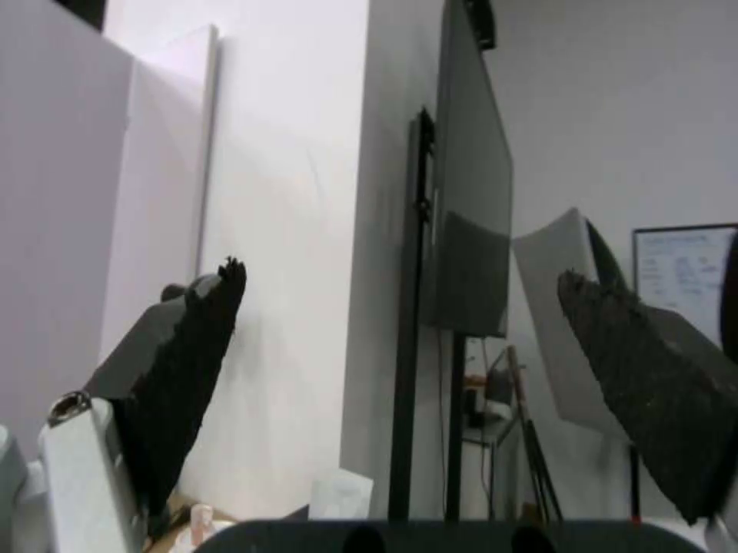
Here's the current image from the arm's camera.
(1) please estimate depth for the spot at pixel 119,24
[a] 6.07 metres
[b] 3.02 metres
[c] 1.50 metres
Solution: c
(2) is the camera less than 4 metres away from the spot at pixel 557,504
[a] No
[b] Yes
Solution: b
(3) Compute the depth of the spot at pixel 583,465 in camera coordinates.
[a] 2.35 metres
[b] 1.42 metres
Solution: a
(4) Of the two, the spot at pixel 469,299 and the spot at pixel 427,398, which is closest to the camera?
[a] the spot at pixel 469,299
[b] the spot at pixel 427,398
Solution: a
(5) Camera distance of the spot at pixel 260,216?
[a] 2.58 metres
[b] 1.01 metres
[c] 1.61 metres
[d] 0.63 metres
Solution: b
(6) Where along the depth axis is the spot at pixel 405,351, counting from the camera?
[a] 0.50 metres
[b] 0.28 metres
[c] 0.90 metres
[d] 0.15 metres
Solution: c
